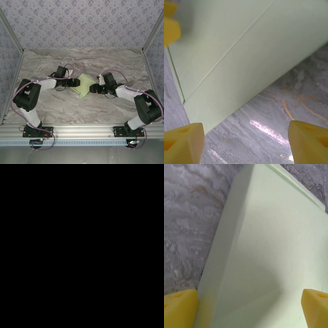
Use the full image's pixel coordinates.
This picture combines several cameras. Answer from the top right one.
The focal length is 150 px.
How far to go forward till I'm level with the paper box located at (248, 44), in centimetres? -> 3.6 centimetres
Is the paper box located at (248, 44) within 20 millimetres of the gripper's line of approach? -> no
